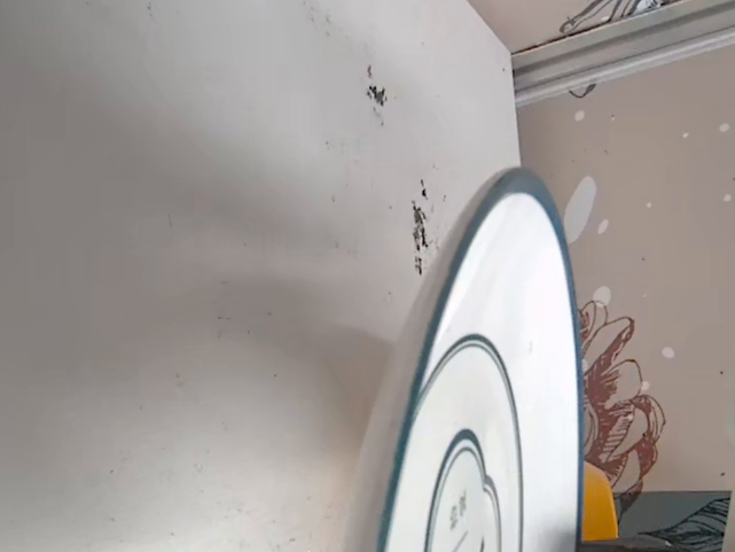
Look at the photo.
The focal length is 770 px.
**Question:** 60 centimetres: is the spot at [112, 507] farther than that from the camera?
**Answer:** nope

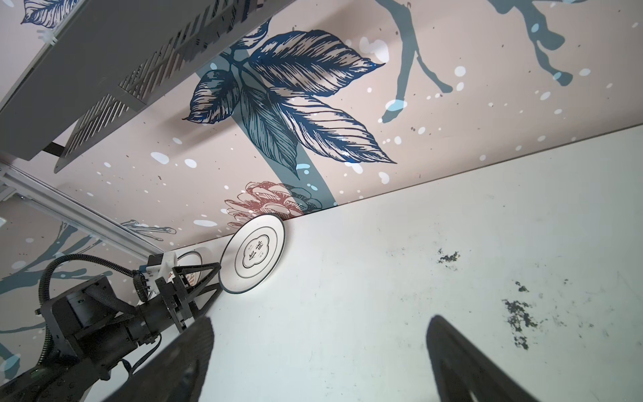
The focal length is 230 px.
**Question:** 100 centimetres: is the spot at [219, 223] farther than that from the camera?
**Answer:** nope

